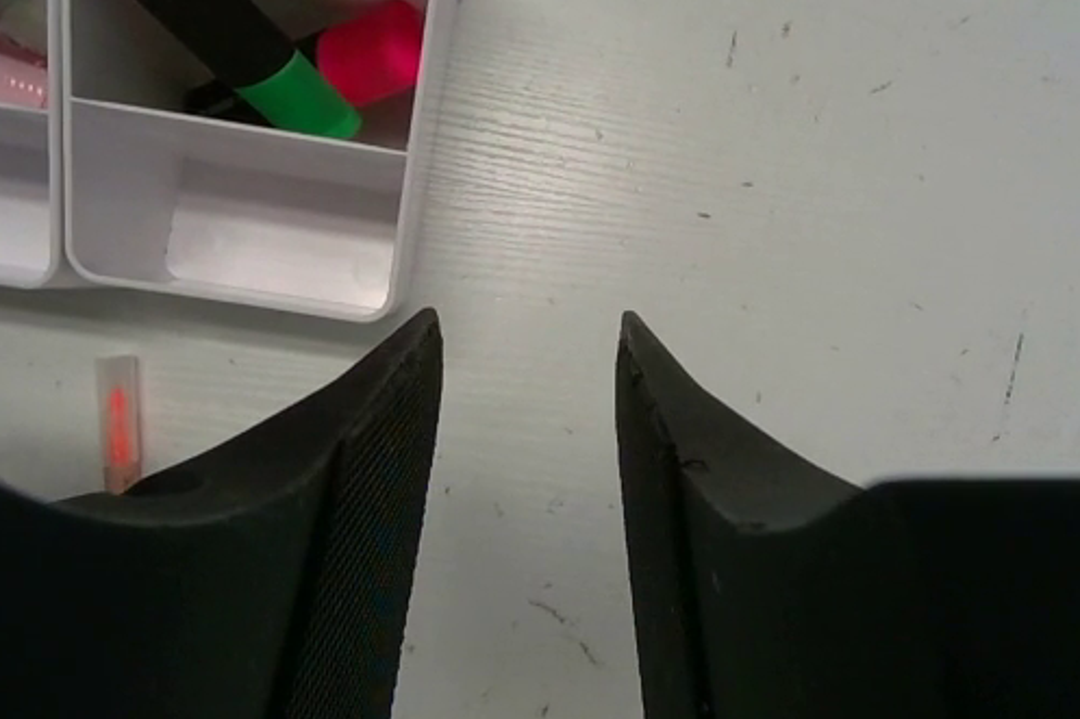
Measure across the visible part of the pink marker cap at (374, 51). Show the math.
Real size ≈ 2.6 cm
Opposite edges: (359, 18), (395, 95)
Size in pixels = √((395 − 359)² + (95 − 18)²) = 85 px
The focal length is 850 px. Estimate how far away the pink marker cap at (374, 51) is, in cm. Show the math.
Depth = focal length × real size ÷ size in pixels = 850 × 2.6 ÷ 85 = 26.0 cm
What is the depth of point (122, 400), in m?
0.306
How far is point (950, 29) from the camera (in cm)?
35.5
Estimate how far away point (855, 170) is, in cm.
34.6
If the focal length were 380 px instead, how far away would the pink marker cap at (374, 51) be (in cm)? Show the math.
Depth = focal length × real size ÷ size in pixels = 380 × 2.6 ÷ 85 = 11.6 cm
